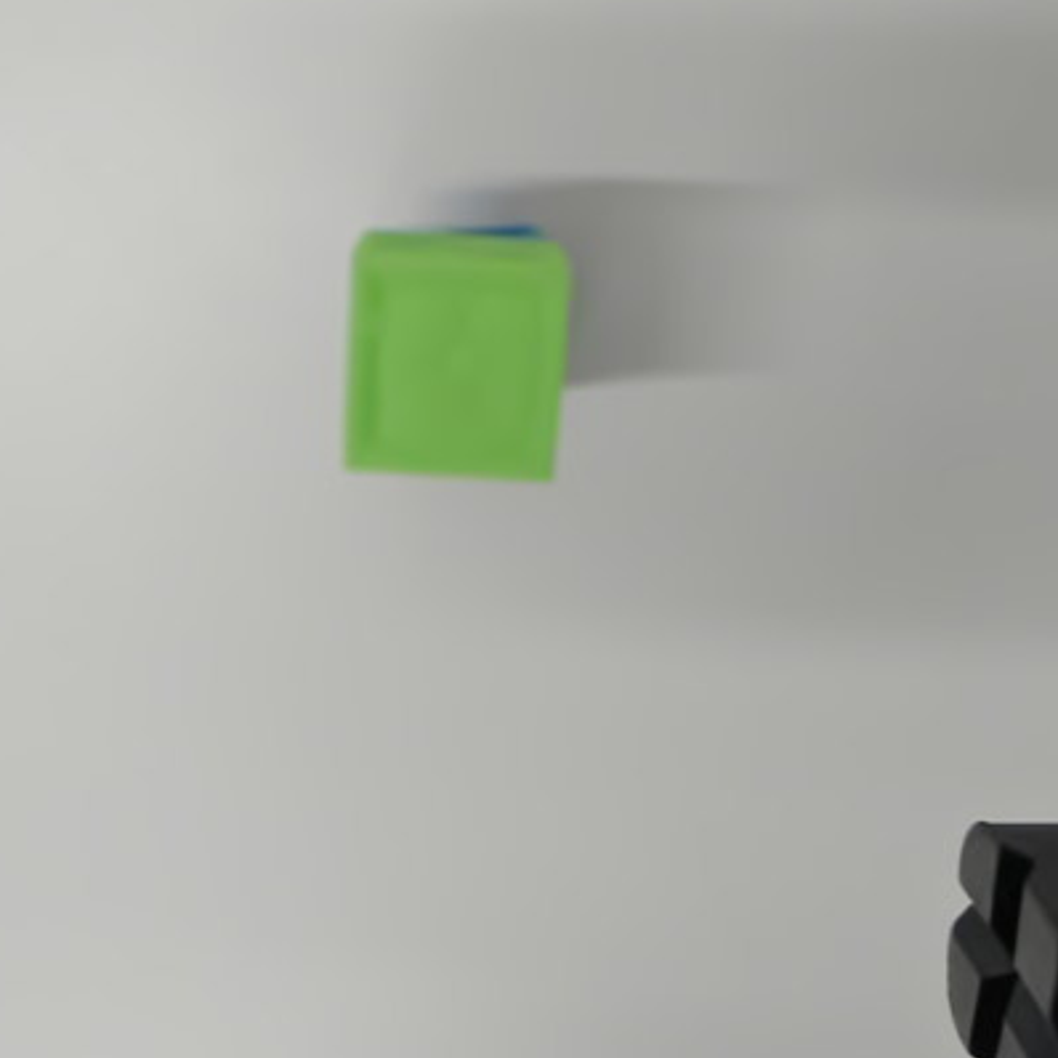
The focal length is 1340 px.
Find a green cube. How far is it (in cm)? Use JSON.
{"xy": [458, 370], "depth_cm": 33.2}
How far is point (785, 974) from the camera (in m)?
0.50
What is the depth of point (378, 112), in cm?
41.7
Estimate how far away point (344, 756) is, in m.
0.48
